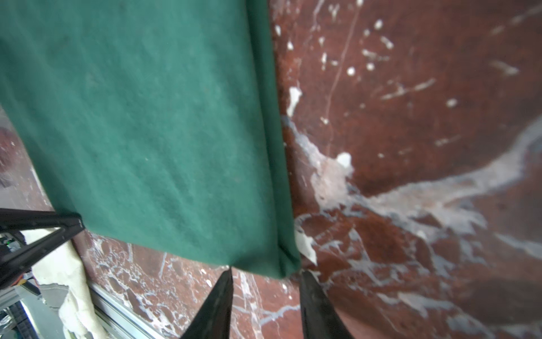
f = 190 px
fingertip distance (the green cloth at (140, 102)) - 10.1 centimetres
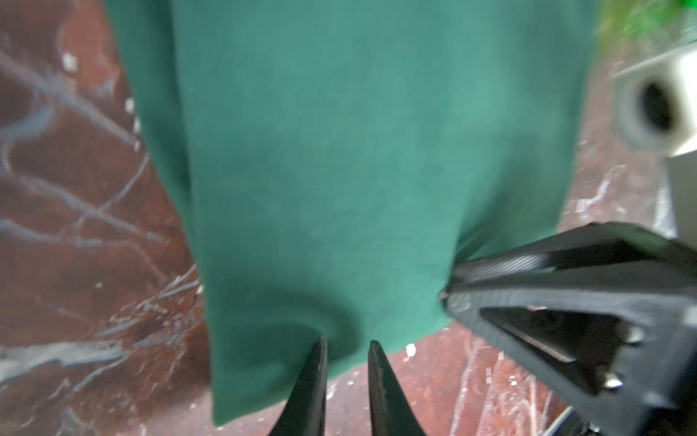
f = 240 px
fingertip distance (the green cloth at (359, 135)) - 7.9 centimetres
